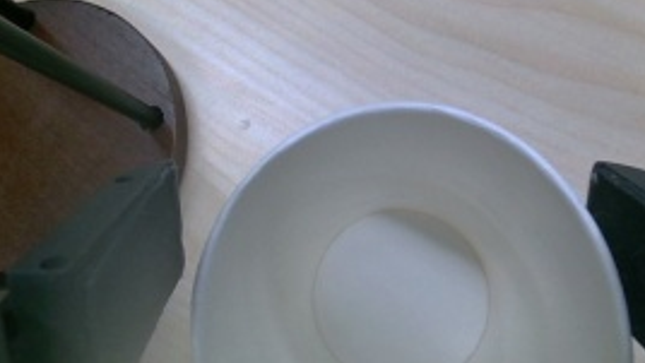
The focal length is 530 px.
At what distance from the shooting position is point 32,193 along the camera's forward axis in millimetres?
173

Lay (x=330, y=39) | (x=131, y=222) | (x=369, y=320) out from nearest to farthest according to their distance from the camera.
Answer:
(x=131, y=222)
(x=369, y=320)
(x=330, y=39)

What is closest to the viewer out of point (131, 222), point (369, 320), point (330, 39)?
point (131, 222)

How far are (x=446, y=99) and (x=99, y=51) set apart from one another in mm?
118

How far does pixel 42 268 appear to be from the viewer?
65 mm

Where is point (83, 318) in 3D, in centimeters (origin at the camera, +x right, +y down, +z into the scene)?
(-3.0, 1.7, 6.7)

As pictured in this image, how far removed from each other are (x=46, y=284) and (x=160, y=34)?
14.3 centimetres

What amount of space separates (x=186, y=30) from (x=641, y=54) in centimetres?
15.5

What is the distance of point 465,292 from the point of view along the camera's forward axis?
15.5cm

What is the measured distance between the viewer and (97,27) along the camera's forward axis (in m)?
0.18

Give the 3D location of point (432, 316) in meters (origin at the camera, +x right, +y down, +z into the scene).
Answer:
(0.032, 0.040, 0.156)

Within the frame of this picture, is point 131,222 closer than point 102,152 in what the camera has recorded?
Yes

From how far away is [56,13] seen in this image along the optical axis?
18.2 cm

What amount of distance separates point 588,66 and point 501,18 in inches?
1.27

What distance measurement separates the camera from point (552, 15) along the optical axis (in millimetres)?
170

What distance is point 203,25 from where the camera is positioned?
0.19m

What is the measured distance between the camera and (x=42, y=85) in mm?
179

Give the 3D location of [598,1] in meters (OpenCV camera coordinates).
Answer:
(0.092, -0.060, 0.169)

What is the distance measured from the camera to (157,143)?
170 millimetres

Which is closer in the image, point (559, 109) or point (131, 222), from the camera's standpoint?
point (131, 222)

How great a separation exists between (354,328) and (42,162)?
0.377 feet

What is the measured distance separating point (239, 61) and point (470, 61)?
0.260ft

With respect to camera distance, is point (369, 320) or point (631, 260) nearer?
point (631, 260)
